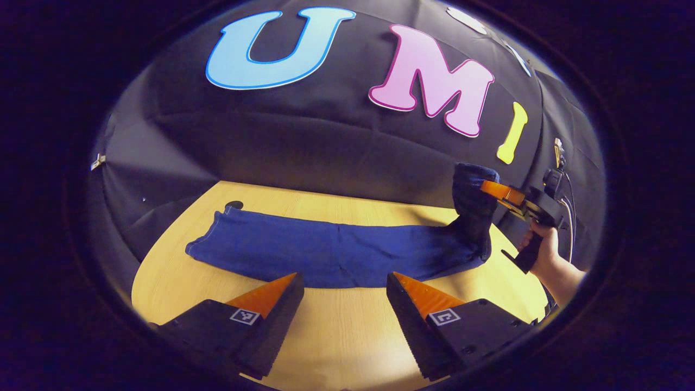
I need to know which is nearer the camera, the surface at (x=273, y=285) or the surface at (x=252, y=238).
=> The surface at (x=273, y=285) sits closer.
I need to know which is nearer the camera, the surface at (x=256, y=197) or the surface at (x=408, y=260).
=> The surface at (x=408, y=260) sits closer.
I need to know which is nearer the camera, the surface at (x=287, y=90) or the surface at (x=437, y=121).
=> The surface at (x=287, y=90) sits closer.
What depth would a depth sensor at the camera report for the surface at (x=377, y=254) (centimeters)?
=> About 35.3cm from the camera.
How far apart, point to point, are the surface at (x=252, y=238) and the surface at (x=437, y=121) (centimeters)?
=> Best guess: 50.6cm.
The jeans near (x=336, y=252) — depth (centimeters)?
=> It's about 34.5cm away.
